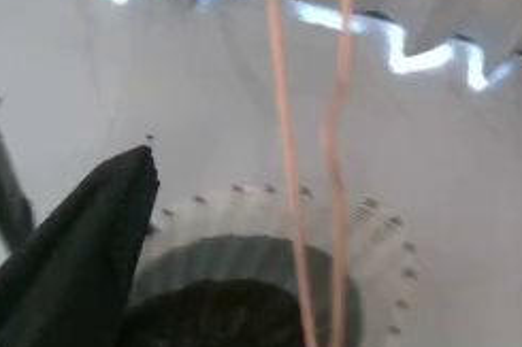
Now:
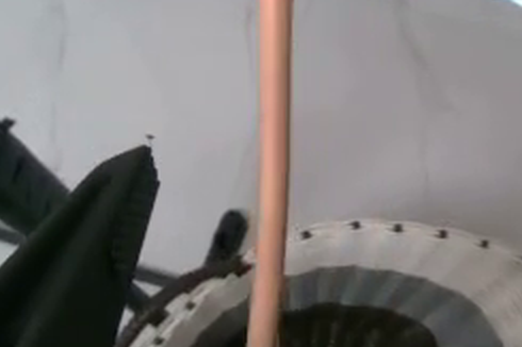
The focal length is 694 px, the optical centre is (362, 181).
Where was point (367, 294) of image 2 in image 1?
[238, 266]
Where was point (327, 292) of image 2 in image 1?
[204, 268]
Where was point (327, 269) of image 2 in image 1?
[208, 240]
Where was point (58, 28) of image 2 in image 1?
out of view
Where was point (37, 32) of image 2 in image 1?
out of view
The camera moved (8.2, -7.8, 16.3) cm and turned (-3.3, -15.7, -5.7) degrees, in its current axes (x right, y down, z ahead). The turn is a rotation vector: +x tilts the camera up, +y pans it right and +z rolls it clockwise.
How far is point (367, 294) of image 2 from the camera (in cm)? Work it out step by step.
Match in image 1: (238, 266)
Lens distortion: small
With the camera's turn undone = (238, 266) rotated by (3.3, 15.7, 5.7) degrees = (424, 222)
Disparity in y = 222 − 294 = -72 px
Pixels from centre = 222 − 181 = 41 px
Depth = (focal length × move down − pixels from centre × move ahead) / disparity = (694 × (-7.8) − 41 × 16.3) / (-72) = (-5413.2 − 668.3) / (-72) = -6081.5 / (-72) = 84.5 cm
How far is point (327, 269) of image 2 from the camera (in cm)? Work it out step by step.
Match in image 1: (208, 240)
Lens distortion: small
With the camera's turn undone = (208, 240) rotated by (3.3, 15.7, 5.7) degrees = (398, 193)
Disparity in y = 193 − 269 = -76 px
Pixels from centre = 193 − 181 = 12 px
Depth = (focal length × move down − pixels from centre × move ahead) / disparity = (694 × (-7.8) − 12 × 16.3) / (-76) = (-5413.2 − 195.6) / (-76) = -5608.8 / (-76) = 73.8 cm
